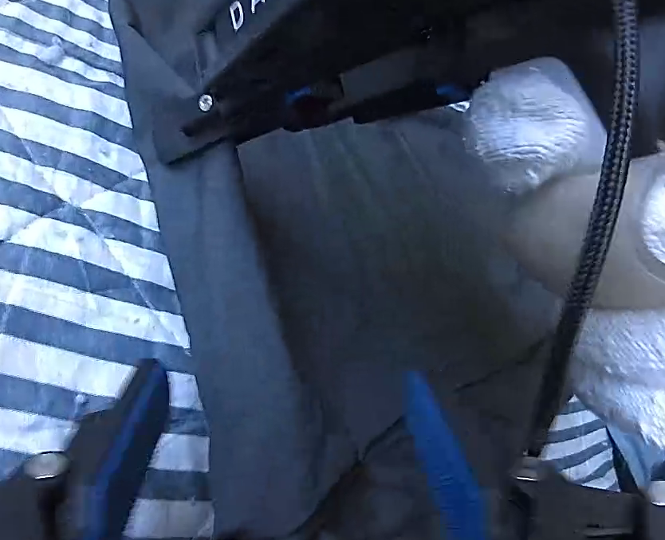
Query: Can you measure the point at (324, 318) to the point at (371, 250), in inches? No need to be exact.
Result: That's roughly 2 inches.
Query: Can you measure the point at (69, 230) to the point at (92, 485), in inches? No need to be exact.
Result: That's roughly 4 inches.
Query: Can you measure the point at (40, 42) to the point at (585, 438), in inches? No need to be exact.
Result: That's roughly 18 inches.
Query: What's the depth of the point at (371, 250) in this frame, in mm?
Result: About 244 millimetres from the camera.
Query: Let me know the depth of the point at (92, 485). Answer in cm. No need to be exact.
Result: It's roughly 7 centimetres from the lens.
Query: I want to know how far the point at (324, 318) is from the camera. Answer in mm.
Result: Close to 204 millimetres.
